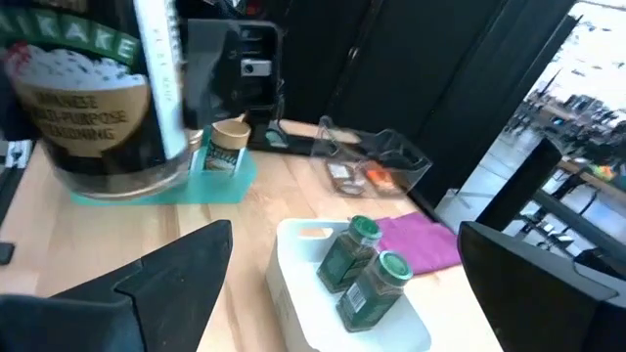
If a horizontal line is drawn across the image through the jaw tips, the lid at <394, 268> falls below it.
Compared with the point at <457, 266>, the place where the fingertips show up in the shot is higher.
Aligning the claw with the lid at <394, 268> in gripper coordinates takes 8.1 centimeters right and 16.8 centimeters down.
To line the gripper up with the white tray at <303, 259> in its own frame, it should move 2.7 centimeters left and 21.7 centimeters down.
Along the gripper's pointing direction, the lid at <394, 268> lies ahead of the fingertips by 20.9 centimeters.
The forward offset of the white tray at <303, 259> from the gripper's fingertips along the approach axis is 29.7 centimeters.
